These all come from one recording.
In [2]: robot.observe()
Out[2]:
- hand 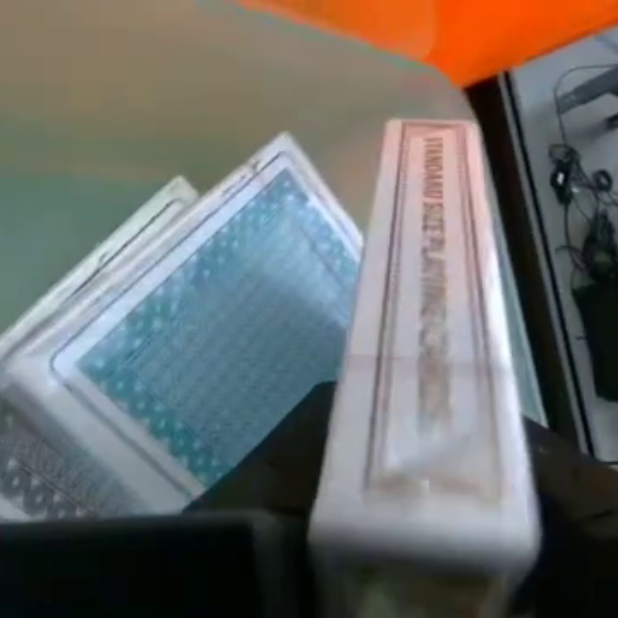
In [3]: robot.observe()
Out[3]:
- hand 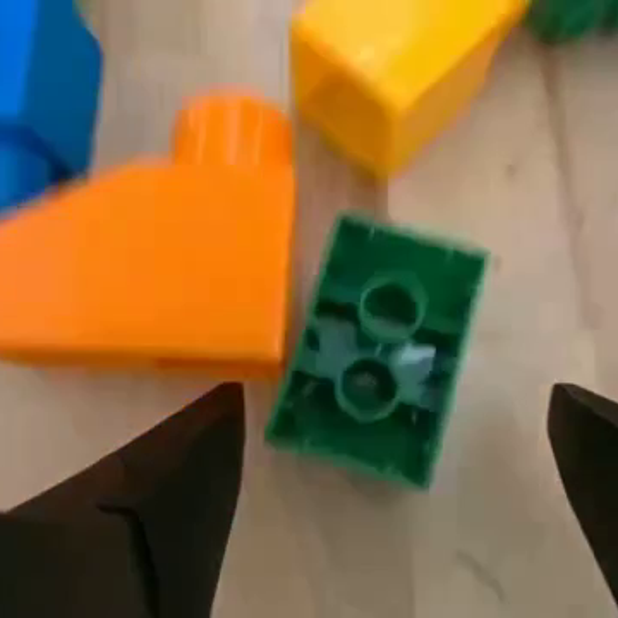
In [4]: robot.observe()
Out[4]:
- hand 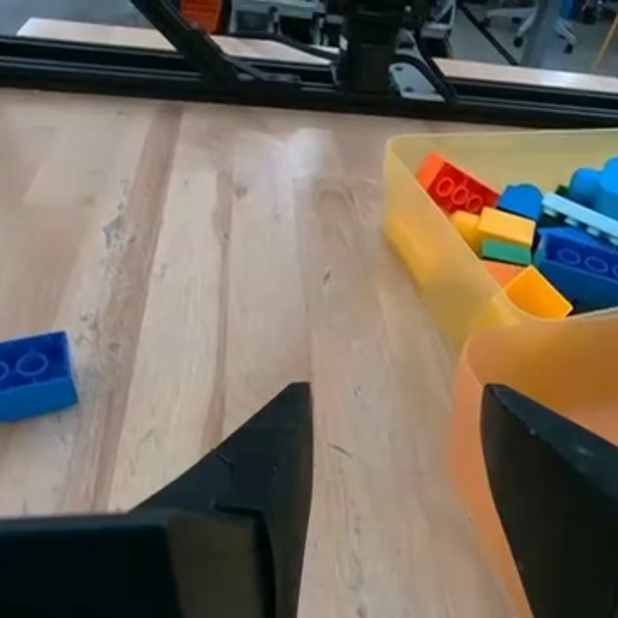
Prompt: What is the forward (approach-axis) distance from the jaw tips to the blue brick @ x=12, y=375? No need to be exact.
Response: 125 mm

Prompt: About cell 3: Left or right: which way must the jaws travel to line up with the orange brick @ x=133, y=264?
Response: left

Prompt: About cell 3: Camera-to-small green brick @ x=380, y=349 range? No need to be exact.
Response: 105 mm

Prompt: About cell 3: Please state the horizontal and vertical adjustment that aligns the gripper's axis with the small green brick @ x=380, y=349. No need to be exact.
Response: left by 5 mm / up by 12 mm

